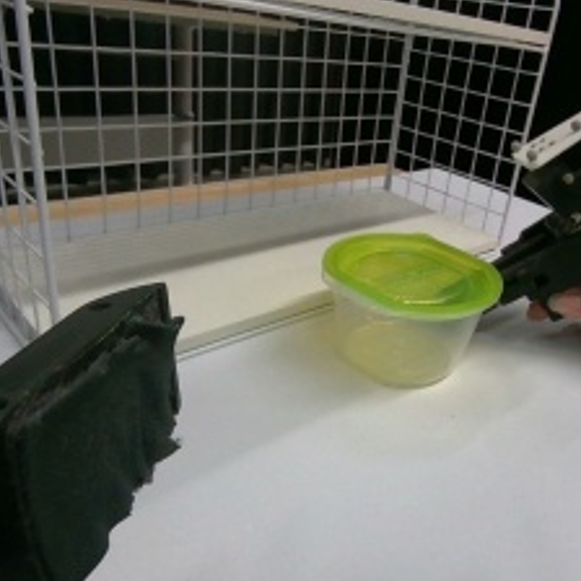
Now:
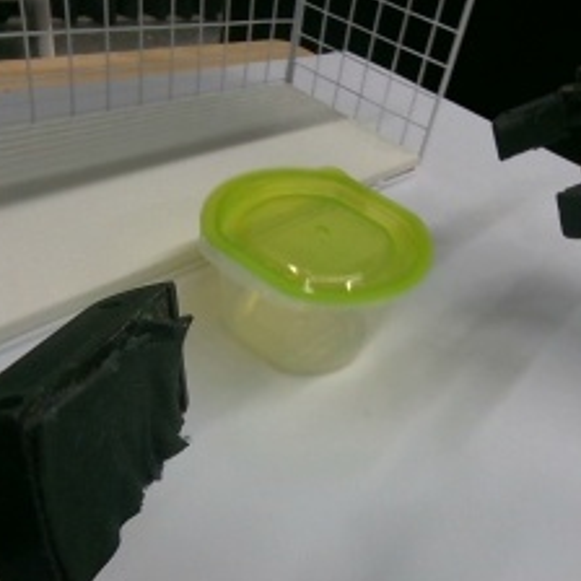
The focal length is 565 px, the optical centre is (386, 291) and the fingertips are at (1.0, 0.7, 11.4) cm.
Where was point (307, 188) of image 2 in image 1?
[403, 246]
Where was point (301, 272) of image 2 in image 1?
[398, 297]
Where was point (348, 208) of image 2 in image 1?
[436, 260]
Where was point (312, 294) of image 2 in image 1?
[406, 306]
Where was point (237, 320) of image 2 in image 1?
[348, 346]
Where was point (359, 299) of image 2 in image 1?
[443, 312]
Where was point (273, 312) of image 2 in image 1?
[377, 337]
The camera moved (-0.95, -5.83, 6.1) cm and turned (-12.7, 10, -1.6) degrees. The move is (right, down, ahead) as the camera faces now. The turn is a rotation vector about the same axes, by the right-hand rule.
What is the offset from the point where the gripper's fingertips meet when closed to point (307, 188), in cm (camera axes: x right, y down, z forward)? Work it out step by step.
Same point in image 1: (403, 246)
Lens distortion: small
With the camera's turn undone = (403, 246) rotated by (12.7, -10, 1.6) degrees = (305, 113)
Parallax in y = 113 - 188 = -75 px
Pixels from centre = 113 - 291 = -178 px
Depth = (focal length · move down - pixels from centre · move ahead) / parallax = (565 · (-5.83) - (-178) · 6.1) / (-75) = (-3293.95 - (-1085.8)) / (-75) = -2208.15 / (-75) = 29.4 cm
Right of the camera = (x - centre x) · depth / focal length = (307 - 386) · 29.4 / 565 = -4.1 cm
Down from the camera = (y - centre y) · depth / focal length = (188 - 291) · 29.4 / 565 = -5.4 cm
From the fingertips = (right, down, depth) - fingertips = (-4.1, -5.4, 29.4) - (1.0, 0.7, 11.4) = (-5.1, -6.1, 18.0) cm
If I closed now, would that point be between the fingertips? no
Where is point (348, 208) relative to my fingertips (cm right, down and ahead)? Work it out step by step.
Same point in image 1: (436, 260)
Lens distortion: small
With the camera's turn undone = (436, 260) rotated by (12.7, -10, 1.6) degrees = (339, 130)
Parallax in y = 130 - 208 = -78 px
Pixels from centre = 130 - 291 = -161 px
Depth = (focal length · move down - pixels from centre · move ahead) / parallax = (565 · (-5.83) - (-161) · 6.1) / (-78) = (-3293.95 - (-982.1)) / (-78) = -2311.85 / (-78) = 29.6 cm
Right of the camera = (x - centre x) · depth / focal length = (348 - 386) · 29.6 / 565 = -2.0 cm
Down from the camera = (y - centre y) · depth / focal length = (208 - 291) · 29.6 / 565 = -4.3 cm
From the fingertips = (right, down, depth) - fingertips = (-2.0, -4.3, 29.6) - (1.0, 0.7, 11.4) = (-3.0, -5.0, 18.2) cm
If I closed now, would that point be between the fingertips? no
